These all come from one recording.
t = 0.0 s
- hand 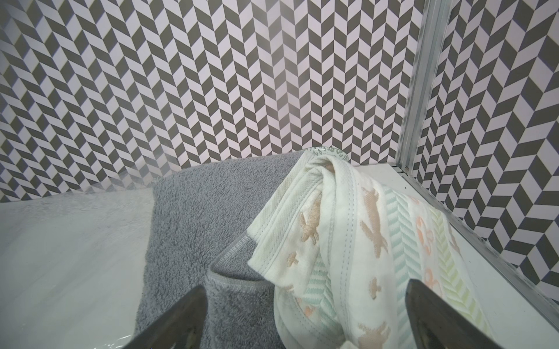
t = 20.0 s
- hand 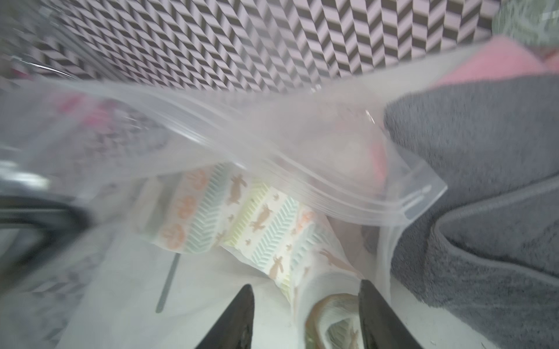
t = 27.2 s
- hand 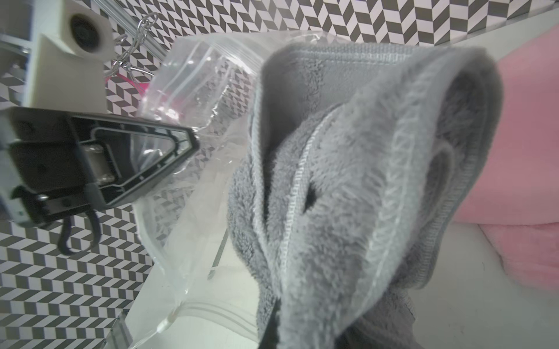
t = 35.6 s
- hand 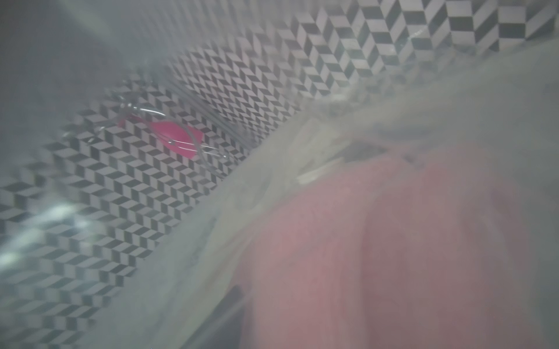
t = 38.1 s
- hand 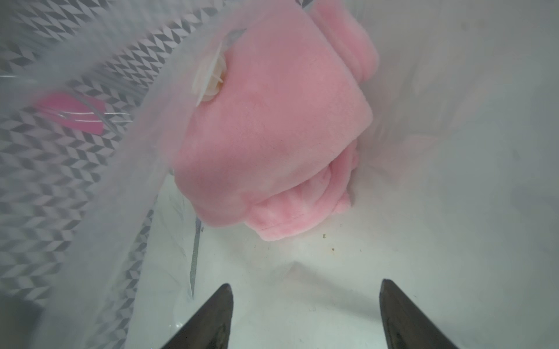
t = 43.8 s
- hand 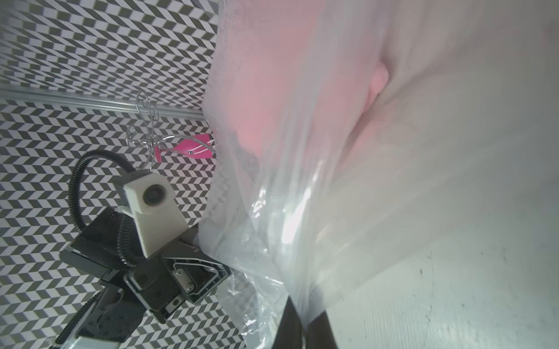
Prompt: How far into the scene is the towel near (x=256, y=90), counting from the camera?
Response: 21.8 cm

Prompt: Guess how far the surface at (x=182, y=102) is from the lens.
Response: 75.0 cm

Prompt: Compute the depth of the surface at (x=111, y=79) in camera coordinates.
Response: 58.4 cm

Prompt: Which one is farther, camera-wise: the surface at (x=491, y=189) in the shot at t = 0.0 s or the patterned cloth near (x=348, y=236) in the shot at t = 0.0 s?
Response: The surface at (x=491, y=189) in the shot at t = 0.0 s

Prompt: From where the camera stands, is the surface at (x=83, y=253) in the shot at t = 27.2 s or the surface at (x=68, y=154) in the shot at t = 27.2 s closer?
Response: The surface at (x=68, y=154) in the shot at t = 27.2 s

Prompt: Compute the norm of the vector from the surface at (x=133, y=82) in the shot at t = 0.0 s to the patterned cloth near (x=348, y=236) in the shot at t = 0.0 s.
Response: 46.9 cm

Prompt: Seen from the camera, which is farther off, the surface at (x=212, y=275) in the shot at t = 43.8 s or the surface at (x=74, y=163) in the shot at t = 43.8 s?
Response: The surface at (x=74, y=163) in the shot at t = 43.8 s

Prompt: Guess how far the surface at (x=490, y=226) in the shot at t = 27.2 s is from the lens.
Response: 19.3 cm

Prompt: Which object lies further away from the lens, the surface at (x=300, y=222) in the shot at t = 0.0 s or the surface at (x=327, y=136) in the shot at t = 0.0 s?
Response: The surface at (x=327, y=136) in the shot at t = 0.0 s

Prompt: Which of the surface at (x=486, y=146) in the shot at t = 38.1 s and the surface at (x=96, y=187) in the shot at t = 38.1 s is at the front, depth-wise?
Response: The surface at (x=486, y=146) in the shot at t = 38.1 s

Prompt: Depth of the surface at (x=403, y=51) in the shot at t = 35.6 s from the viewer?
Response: 32.8 cm

